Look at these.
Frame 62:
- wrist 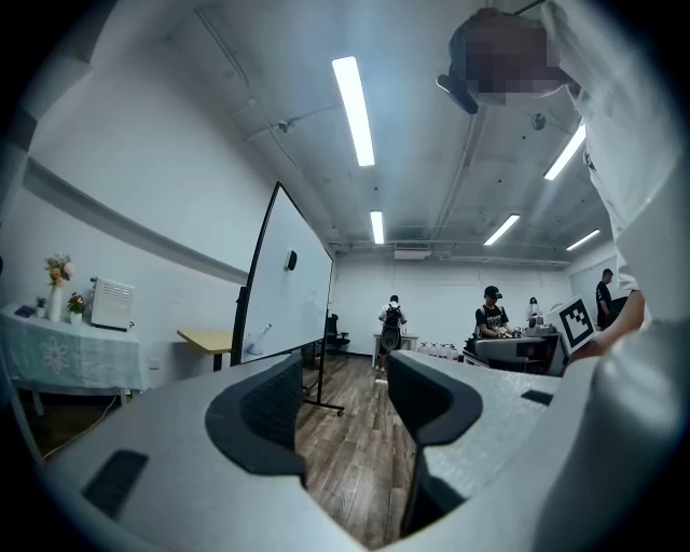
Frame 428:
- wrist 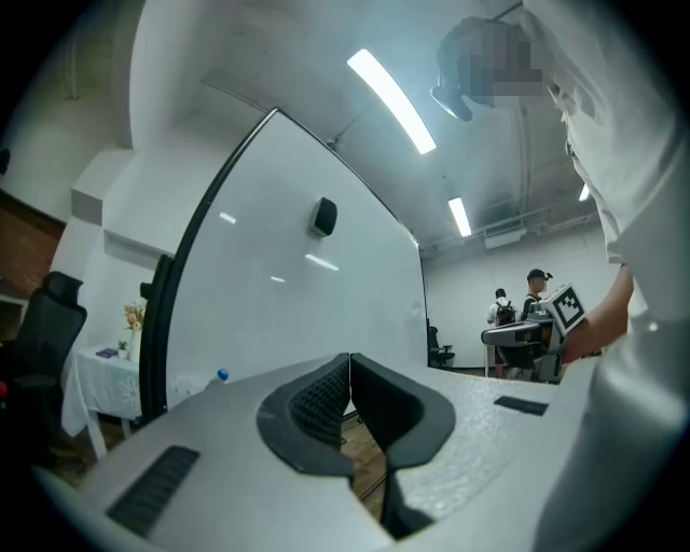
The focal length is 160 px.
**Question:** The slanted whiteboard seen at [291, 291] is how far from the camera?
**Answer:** 35 centimeters

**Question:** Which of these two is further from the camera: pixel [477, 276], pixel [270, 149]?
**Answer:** Pixel [477, 276]

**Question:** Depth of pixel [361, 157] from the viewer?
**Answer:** 206 centimeters

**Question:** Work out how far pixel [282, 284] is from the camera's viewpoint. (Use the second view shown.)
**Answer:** 33 centimeters

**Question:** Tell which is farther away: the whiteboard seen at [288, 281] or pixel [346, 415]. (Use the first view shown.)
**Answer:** Pixel [346, 415]

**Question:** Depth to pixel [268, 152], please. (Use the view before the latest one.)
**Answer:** 193 centimeters

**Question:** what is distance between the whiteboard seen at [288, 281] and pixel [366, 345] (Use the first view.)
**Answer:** 402 centimeters

